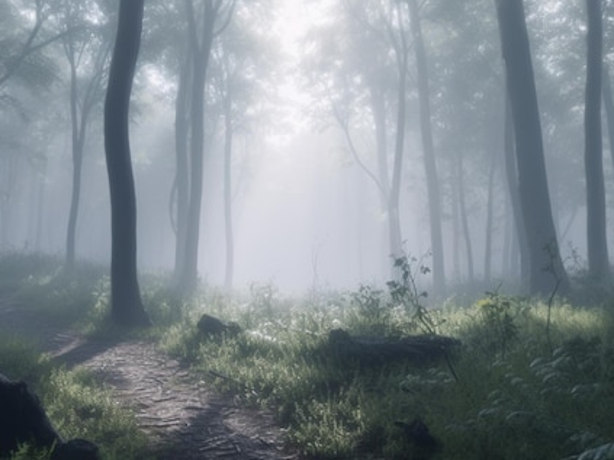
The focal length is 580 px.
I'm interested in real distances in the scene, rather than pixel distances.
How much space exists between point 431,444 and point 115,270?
324 inches

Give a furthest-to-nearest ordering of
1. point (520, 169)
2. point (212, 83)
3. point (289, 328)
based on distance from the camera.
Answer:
point (212, 83) → point (520, 169) → point (289, 328)

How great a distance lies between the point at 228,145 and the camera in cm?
3060

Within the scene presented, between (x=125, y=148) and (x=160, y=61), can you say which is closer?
(x=125, y=148)

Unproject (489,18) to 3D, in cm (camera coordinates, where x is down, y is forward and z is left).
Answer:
(-849, 2368, -730)

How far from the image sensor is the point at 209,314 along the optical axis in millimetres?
11120

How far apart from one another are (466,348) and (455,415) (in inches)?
80.6

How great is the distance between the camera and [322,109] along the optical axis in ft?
102

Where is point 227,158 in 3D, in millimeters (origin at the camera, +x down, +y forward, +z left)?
(-3754, 30631, 4227)

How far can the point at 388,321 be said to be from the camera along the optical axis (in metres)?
8.92

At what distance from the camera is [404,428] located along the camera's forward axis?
16.3 ft

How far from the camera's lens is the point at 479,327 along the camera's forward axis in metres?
8.01

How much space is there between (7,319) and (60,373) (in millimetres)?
6328

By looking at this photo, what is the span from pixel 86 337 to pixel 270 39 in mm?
18946

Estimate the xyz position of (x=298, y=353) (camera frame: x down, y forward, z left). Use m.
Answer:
(1.64, 7.75, 0.12)

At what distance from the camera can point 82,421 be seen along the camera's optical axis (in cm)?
545

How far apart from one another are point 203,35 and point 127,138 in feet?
30.3

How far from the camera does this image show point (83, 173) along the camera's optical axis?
45.7 m

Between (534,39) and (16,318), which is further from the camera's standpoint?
(534,39)

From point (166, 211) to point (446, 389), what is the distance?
50388 mm

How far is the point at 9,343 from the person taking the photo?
7.58m

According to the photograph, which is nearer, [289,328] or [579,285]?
[289,328]

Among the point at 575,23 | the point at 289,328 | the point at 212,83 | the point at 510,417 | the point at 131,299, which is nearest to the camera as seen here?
the point at 510,417
